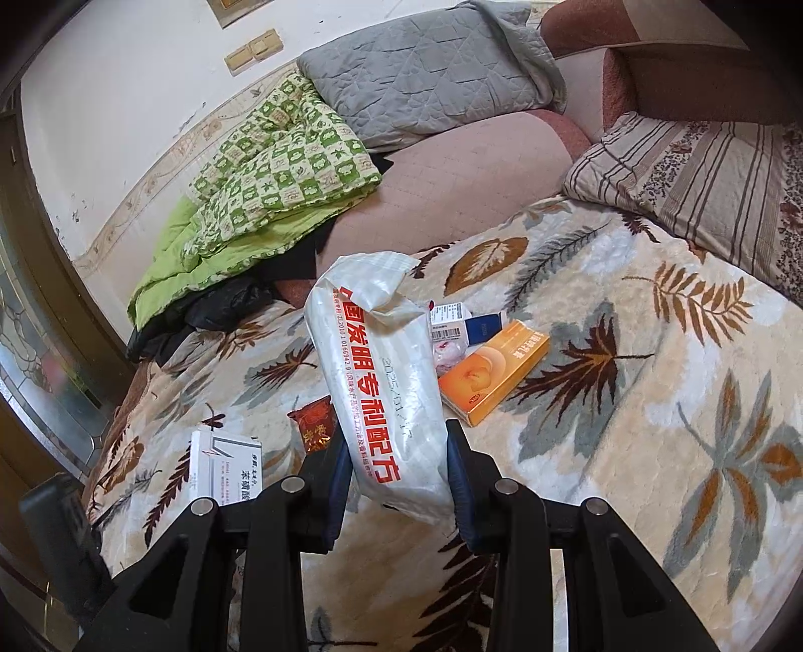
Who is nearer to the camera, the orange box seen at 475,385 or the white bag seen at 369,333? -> white bag
